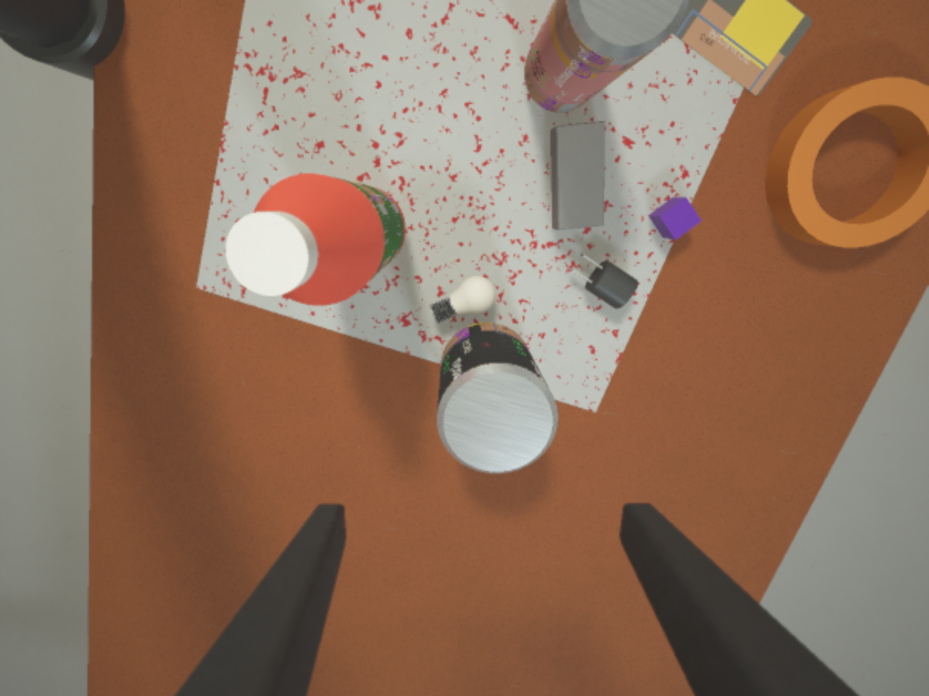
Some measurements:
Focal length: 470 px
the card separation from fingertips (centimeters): 37.8
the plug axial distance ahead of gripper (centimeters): 24.3
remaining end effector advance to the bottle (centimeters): 10.6
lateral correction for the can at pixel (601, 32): right
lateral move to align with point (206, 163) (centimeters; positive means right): -18.7
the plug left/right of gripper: right
